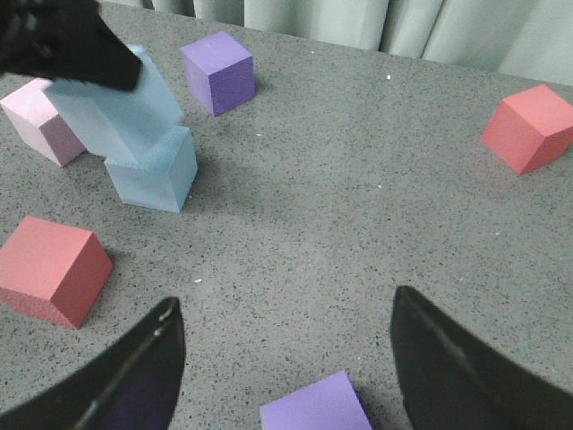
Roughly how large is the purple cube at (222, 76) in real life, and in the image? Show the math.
Real size ~ 8.2 cm
Edge pixels: (206, 38), (235, 106)
Apparent size = sqrt((235 - 206)**2 + (106 - 38)**2) = 74 px
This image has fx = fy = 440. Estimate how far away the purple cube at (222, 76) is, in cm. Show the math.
Distance = focal length * real size / apparent size = 440 * 8.2 / 74 = 48.8 cm
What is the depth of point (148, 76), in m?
0.334
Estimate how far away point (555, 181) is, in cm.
47.7
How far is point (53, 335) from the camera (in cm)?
36.4
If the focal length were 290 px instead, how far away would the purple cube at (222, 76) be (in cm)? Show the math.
Distance = focal length * real size / apparent size = 290 * 8.2 / 74 = 32.1 cm
